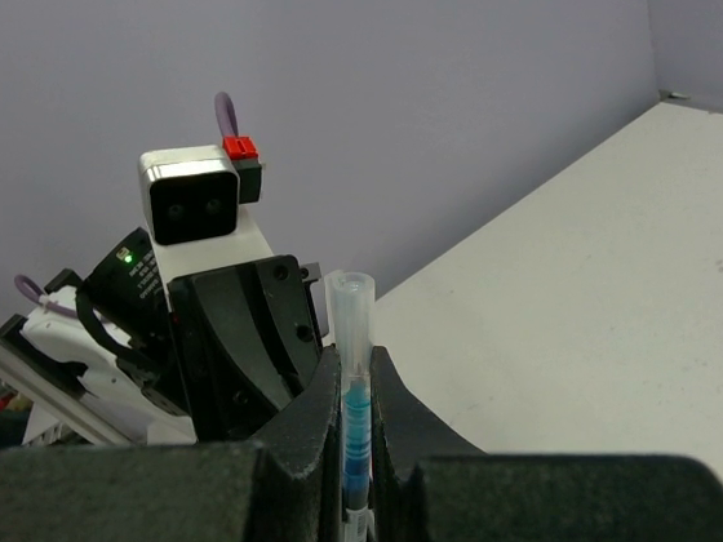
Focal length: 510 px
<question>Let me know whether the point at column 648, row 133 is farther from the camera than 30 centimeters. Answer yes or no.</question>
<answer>yes</answer>
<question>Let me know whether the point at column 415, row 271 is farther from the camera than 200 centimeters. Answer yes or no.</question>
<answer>no</answer>
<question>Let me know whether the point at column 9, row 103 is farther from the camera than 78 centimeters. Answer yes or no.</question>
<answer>no</answer>
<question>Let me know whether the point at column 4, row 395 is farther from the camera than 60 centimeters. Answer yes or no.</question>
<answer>yes</answer>
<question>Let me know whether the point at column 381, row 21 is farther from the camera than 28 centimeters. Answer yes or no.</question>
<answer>yes</answer>
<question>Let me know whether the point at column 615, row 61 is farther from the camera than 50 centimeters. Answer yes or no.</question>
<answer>yes</answer>
